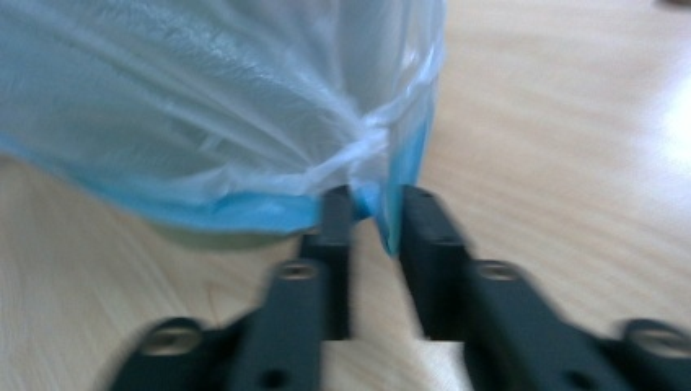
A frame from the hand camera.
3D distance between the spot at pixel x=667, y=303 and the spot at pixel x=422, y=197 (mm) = 104
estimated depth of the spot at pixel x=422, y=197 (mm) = 100
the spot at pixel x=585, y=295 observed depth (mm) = 133
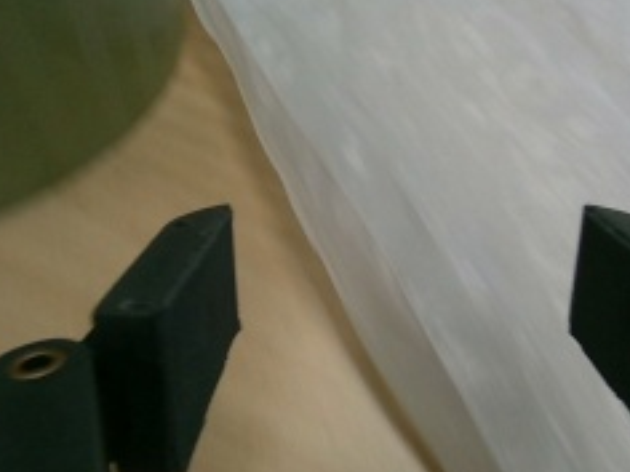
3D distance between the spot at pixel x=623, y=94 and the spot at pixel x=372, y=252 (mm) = 108
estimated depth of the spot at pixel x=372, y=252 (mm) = 155
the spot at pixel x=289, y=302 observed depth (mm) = 148
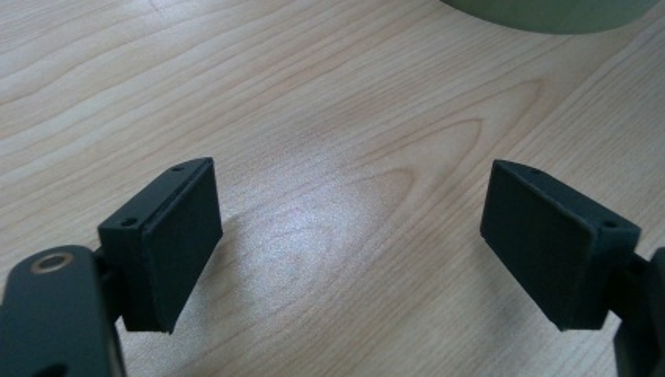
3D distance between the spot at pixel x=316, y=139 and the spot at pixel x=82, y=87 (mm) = 94
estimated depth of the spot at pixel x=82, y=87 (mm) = 131
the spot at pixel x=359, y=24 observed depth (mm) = 156
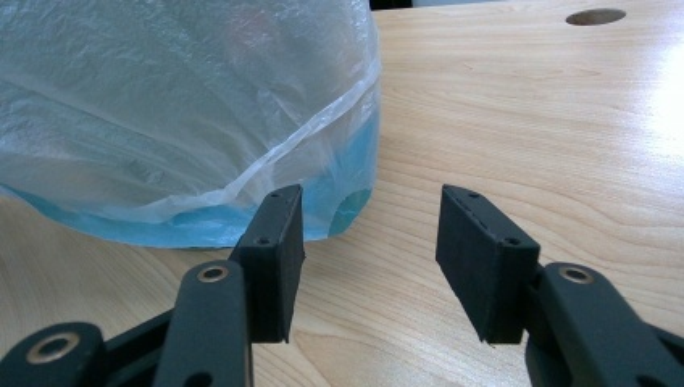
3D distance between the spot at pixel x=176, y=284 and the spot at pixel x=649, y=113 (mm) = 304
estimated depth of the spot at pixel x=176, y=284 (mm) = 201
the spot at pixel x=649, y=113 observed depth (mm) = 216
